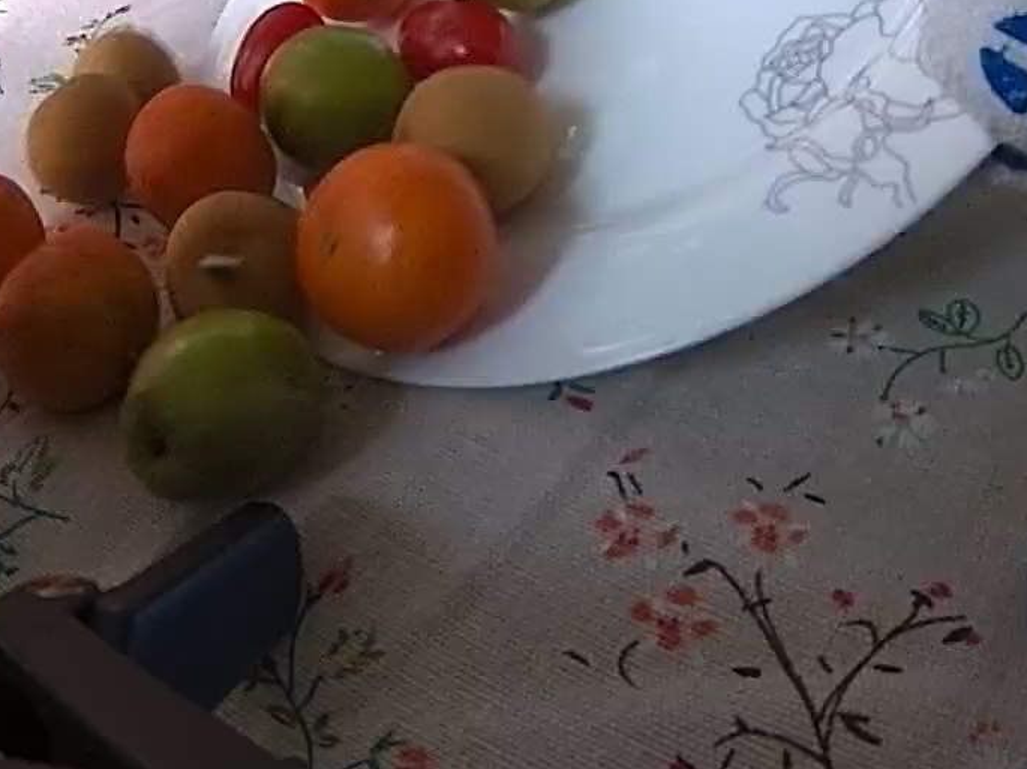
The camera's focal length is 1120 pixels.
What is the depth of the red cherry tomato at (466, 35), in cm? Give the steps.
Real span ≈ 2.4 cm
Edge pixels: (398, 40), (518, 33)
Span in the image = √((518 − 398)² + (40 − 33)²) = 120 px
Distance from the camera = focal length × real span / span in the image = 1120 × 2.4 / 120 = 22.4 cm
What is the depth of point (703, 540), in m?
0.158
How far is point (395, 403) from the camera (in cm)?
17.9
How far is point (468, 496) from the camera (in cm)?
16.5
